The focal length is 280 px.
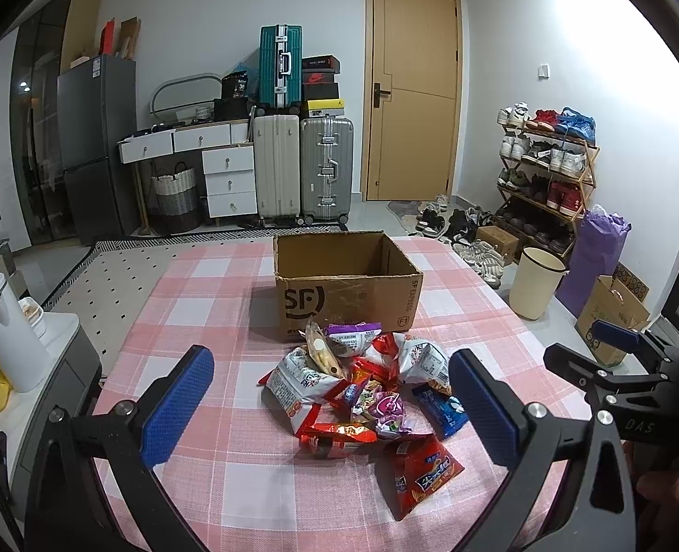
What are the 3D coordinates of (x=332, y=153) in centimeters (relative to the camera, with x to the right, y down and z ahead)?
(-6.0, -105.9, 229.4)

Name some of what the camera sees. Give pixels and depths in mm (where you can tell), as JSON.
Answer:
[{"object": "red triangular chip bag", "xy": [423, 475]}, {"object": "white kettle", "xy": [4, 333]}, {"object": "blue cookie packet", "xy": [444, 408]}, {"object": "table", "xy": [201, 301], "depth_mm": 604}]

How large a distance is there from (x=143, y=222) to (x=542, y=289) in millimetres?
3290

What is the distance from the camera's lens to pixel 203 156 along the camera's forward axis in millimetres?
2042

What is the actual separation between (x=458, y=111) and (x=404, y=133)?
82.6 centimetres

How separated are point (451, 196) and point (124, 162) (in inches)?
148.01

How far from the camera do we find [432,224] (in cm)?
276.1

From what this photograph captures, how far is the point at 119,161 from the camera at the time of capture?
1.831 m

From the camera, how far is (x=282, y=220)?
2.578m

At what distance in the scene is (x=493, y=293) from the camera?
0.676 m

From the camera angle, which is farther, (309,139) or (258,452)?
(309,139)

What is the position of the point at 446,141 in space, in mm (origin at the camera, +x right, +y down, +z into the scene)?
(1339, -1663, 3079)

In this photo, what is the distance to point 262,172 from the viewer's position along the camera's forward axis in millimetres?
2250

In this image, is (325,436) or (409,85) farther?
(409,85)

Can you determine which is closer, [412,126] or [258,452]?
[258,452]

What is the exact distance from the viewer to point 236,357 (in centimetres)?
47.5

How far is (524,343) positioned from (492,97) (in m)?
3.142

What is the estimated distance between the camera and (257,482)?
0.289 metres
